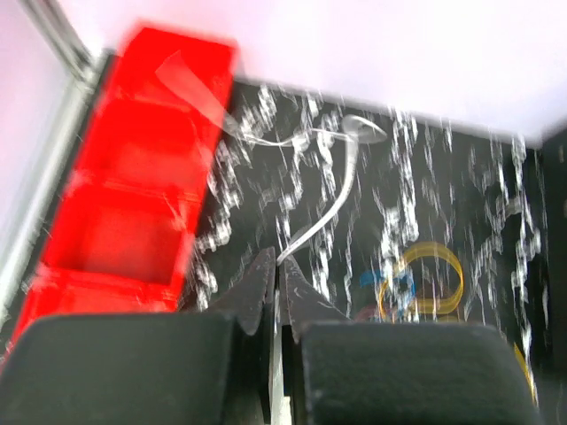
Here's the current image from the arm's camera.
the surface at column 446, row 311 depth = 505 mm
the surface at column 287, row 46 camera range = 490 mm
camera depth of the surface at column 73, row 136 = 505 mm
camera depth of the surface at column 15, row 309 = 429 mm
